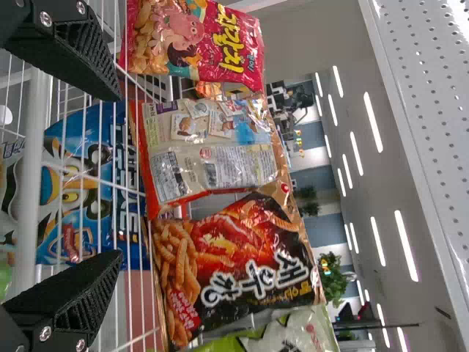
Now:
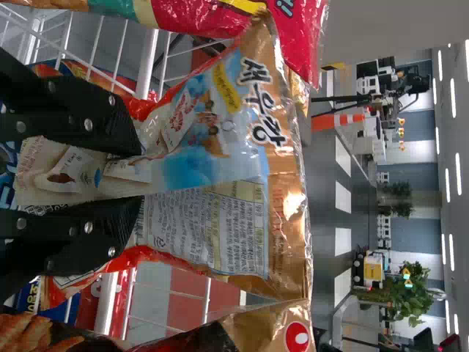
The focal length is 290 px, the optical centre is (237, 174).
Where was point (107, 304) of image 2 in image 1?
hidden
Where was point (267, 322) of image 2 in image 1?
[274, 185]
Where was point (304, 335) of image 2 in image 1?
[287, 187]
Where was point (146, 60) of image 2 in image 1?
[169, 95]
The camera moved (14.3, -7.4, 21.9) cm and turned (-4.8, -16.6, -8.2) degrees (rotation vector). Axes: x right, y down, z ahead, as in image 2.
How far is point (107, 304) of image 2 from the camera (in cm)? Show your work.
Match in image 1: hidden, so can't triangulate
Estimated depth ≈ 23.5 cm
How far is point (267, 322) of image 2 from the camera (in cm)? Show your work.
Match in image 1: (274, 185)
Lens distortion: small
Corrected for the turn = (274, 185) rotated by (4.8, 16.6, 8.2) degrees = (365, 172)
Disparity in y = 172 − 322 = -150 px
Pixels from centre = 172 − 174 = -2 px
Depth = (focal length × move down − pixels from centre × move ahead) ÷ disparity = (290 × (-7.4) − (-2) × 21.9) ÷ (-150) = (-2146 − (-43.8)) ÷ (-150) = -2102.2 ÷ (-150) = 14.0 cm
